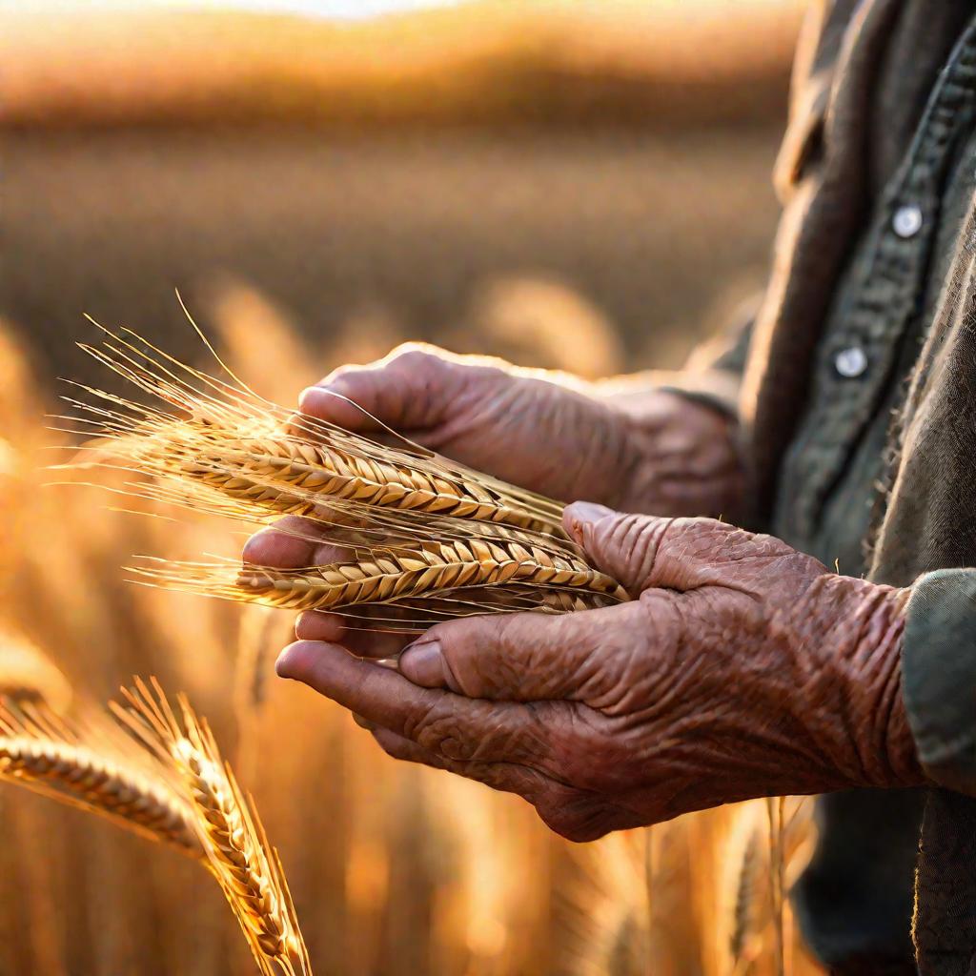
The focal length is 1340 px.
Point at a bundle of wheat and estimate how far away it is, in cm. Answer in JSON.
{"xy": [338, 498], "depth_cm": 40.0}
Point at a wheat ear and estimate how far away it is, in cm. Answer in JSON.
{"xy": [279, 458], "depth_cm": 37.8}
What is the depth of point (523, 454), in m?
0.489
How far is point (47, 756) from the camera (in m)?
0.432
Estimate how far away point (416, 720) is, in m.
0.409
